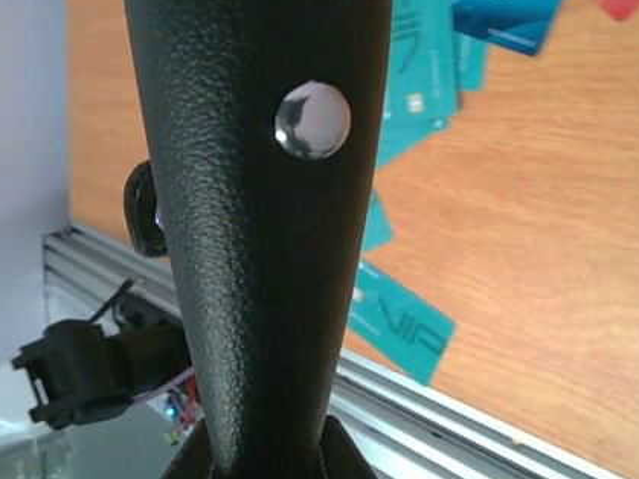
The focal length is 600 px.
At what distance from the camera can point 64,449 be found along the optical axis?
0.834m

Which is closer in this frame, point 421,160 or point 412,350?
point 421,160

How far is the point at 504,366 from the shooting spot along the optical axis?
36.5 centimetres

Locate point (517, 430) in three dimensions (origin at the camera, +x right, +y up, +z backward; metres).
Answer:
(0.117, -0.113, -0.366)

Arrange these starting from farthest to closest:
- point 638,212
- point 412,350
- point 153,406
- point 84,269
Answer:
point 84,269, point 153,406, point 412,350, point 638,212

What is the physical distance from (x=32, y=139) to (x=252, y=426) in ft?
2.545

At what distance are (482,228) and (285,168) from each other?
0.323m

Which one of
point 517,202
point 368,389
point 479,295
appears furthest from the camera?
point 368,389

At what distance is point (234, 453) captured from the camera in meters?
0.068

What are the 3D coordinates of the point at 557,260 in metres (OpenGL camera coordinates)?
(0.127, -0.011, -0.335)

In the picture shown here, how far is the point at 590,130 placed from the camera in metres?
0.313

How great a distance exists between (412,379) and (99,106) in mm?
451

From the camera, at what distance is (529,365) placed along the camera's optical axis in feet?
1.162

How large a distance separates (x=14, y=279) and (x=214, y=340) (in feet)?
2.667

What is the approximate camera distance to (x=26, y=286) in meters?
0.784

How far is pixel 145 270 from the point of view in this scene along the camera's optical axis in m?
0.631

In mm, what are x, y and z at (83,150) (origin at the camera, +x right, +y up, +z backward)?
(-278, 105, -681)

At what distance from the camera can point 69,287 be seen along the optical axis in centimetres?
75.3

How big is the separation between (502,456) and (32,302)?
2.166 ft

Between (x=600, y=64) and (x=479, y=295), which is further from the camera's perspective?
(x=479, y=295)

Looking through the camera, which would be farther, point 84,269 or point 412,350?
point 84,269

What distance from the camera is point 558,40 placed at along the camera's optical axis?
31.6 centimetres
